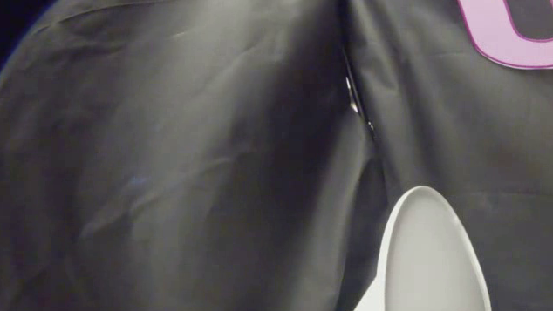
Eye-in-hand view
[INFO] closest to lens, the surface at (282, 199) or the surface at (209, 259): the surface at (209, 259)
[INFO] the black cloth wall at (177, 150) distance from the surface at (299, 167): 21 cm
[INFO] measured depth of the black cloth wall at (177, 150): 39 cm
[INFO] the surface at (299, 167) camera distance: 48 cm
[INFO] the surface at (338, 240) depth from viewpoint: 46 cm
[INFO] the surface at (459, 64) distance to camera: 48 cm
